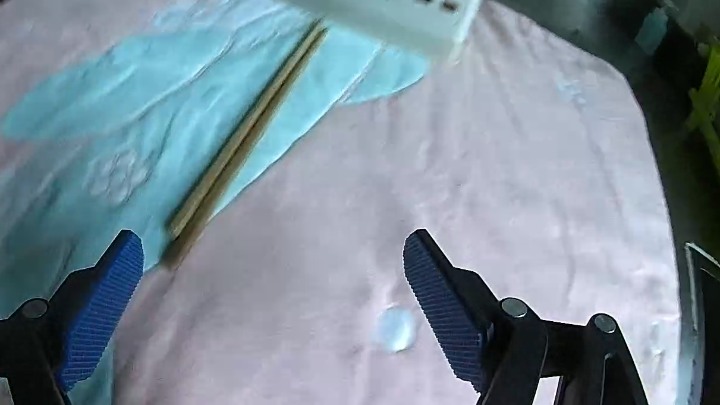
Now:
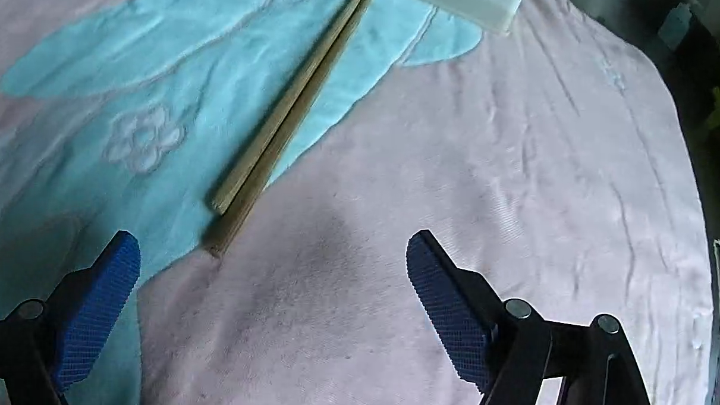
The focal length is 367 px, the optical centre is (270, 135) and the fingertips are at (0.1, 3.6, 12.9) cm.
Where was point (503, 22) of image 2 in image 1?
[450, 53]
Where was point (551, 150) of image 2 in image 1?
[486, 174]
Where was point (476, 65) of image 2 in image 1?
[417, 98]
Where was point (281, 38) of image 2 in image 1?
[235, 84]
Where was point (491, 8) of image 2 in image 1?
[436, 42]
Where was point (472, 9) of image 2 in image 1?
[419, 43]
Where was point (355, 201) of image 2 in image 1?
[286, 226]
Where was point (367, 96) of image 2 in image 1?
[306, 134]
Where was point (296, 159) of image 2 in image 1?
[239, 192]
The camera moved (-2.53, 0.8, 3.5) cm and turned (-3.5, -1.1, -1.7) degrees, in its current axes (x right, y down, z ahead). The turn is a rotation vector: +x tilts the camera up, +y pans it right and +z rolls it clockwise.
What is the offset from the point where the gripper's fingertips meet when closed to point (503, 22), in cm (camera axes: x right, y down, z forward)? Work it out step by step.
Match in image 1: (450, 53)
Lens distortion: too large to triangulate
Depth ≈ 24.9 cm
Right of the camera ≈ 19.3 cm
Down from the camera ≈ -9.4 cm
Offset = (right, down, depth) − fingertips = (19.3, -9.4, 24.9) − (0.1, 3.6, 12.9) = (19.2, -13.0, 12.0) cm
Between the fingers? no
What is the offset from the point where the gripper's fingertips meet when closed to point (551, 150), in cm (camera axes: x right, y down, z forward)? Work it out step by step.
Match in image 1: (486, 174)
Lens distortion: too large to triangulate
Depth ≈ 17.7 cm
Right of the camera ≈ 17.3 cm
Down from the camera ≈ 0.9 cm
Offset = (right, down, depth) − fingertips = (17.3, 0.9, 17.7) − (0.1, 3.6, 12.9) = (17.2, -2.7, 4.8) cm
Between the fingers? no
